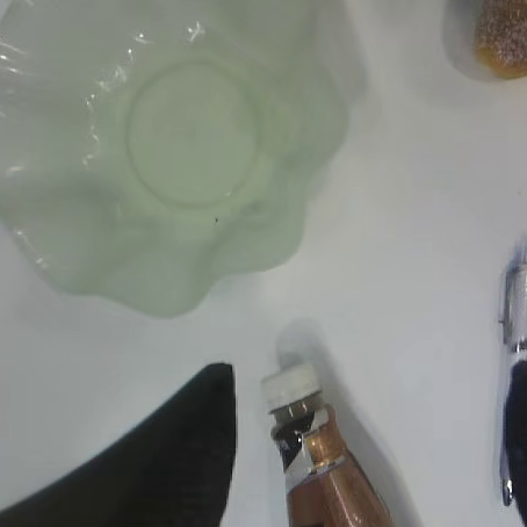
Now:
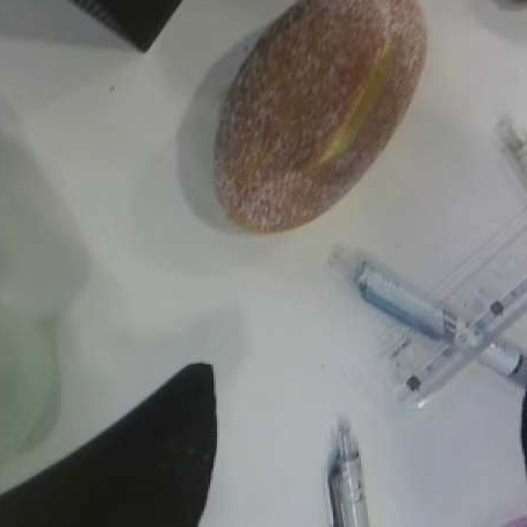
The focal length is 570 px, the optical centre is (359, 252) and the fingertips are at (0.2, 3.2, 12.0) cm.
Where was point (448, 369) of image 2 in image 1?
out of view
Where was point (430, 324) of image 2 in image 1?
out of view
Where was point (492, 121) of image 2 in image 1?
out of view
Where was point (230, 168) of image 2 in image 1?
[497, 7]
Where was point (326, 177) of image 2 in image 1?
out of view
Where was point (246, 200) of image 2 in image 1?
[501, 36]
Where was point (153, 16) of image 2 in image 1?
out of view
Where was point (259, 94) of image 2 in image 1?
out of view
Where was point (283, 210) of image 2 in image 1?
out of view
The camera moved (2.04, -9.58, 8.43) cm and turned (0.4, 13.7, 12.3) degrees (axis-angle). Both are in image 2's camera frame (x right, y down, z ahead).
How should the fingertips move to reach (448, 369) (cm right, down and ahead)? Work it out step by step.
Same point in image 1: out of view, so can't triangulate
Estimated depth ~ 26.4 cm
Right of the camera = (x - centre x) * depth / focal length = (448 - 359) * 26.4 / 570 = 4.1 cm
Down from the camera = (y - centre y) * depth / focal length = (369 - 252) * 26.4 / 570 = 5.4 cm
From the fingertips = (right, down, depth) - fingertips = (4.1, 5.4, 26.4) - (0.2, 3.2, 12.0) = (3.9, 2.2, 14.4) cm
Would closing now pinch that exact spot? no
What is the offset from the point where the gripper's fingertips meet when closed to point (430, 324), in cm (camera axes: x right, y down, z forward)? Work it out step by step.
Same point in image 1: out of view, so can't triangulate
Estimated depth ~ 26.4 cm
Right of the camera = (x - centre x) * depth / focal length = (430 - 359) * 26.4 / 570 = 3.3 cm
Down from the camera = (y - centre y) * depth / focal length = (324 - 252) * 26.4 / 570 = 3.3 cm
From the fingertips = (right, down, depth) - fingertips = (3.3, 3.3, 26.4) - (0.2, 3.2, 12.0) = (3.1, 0.1, 14.4) cm
Would closing now pinch that exact spot? no
